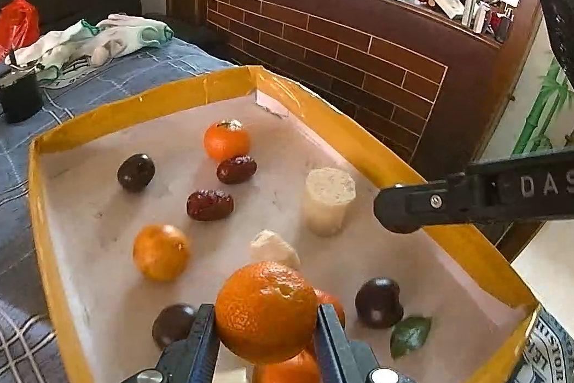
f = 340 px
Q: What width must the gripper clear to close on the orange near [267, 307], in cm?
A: 3.3
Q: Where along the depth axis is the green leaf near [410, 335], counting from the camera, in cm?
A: 17.5
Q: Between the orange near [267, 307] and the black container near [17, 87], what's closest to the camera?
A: orange
